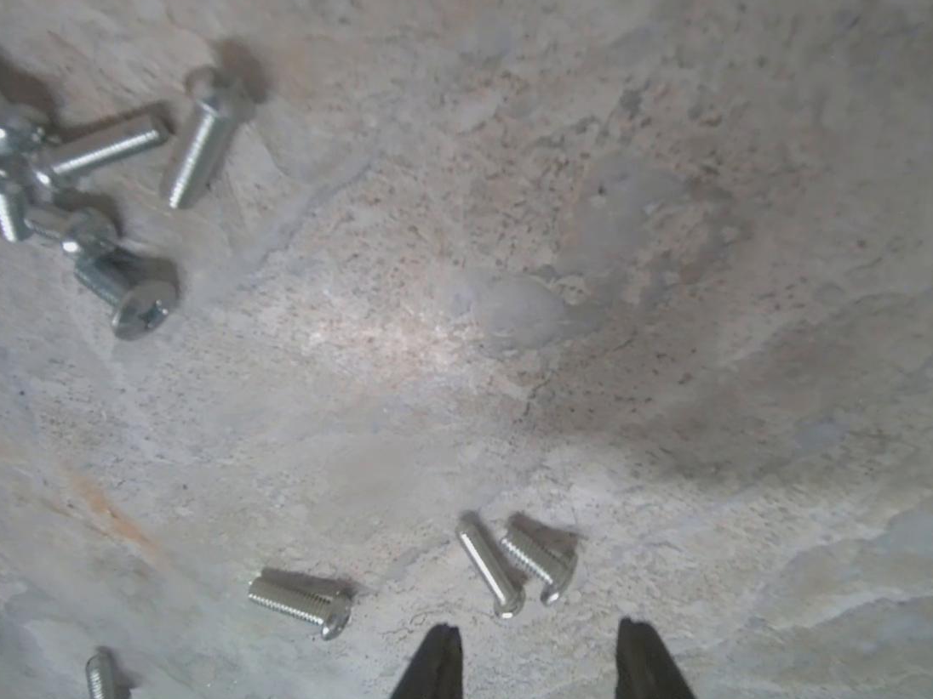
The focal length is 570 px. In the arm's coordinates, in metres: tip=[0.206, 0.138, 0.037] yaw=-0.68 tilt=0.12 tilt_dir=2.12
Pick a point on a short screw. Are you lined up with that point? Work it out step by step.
Short screw: at (140, 301)
Going straight down, the gripper lands at: (559, 516)
Error right in the picture ≈ -0.075 m
Error up in the picture ≈ 0.046 m
Picture right, in the arm's axes = (cos(yaw), sin(yaw)) = (cos(-0.68), sin(-0.68)) = (0.778, -0.629)
Picture up, in the arm's axes = (-sin(yaw), cos(yaw)) = (0.629, 0.778)
Move = error right * picture right + error up * picture up = -0.075 * (0.778, -0.629) + 0.046 * (0.629, 0.778) = (-0.029, 0.083) m
Goal = tip + move = (0.206, 0.138) + (-0.029, 0.083) = (0.177, 0.221) m
Distance to move = sqrt((-0.029)^2 + 0.083^2) = 0.088 m
Lined up (within 0.02 m)? 0.088 >= 0.02, so no
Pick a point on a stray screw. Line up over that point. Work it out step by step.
Stray screw: at (322, 609)
Going straight down, the gripper lands at: (559, 516)
Error right in the picture ≈ -0.055 m
Error up in the picture ≈ -0.028 m
Picture right, in the arm's axes = (cos(yaw), sin(yaw)) = (cos(-0.68), sin(-0.68)) = (0.778, -0.629)
Picture up, in the arm's axes = (-sin(yaw), cos(yaw)) = (0.629, 0.778)
Move = error right * picture right + error up * picture up = -0.055 * (0.778, -0.629) + (-0.028) * (0.629, 0.778) = (-0.060, 0.013) m
Goal = tip + move = (0.206, 0.138) + (-0.060, 0.013) = (0.146, 0.151) m
Distance to move = sqrt((-0.060)^2 + 0.013^2) = 0.061 m
Already lined up (within 0.02 m)? 0.061 >= 0.02, so no
